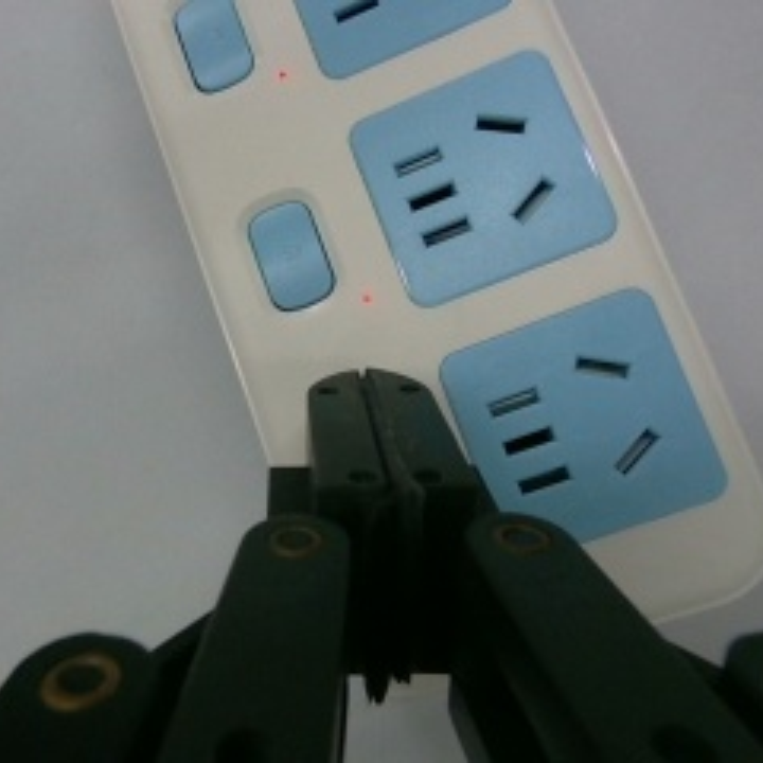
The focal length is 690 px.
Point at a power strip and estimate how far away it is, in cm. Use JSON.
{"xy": [462, 240], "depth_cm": 11.1}
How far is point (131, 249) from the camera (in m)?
0.154
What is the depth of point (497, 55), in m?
0.113
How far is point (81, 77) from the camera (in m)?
0.161
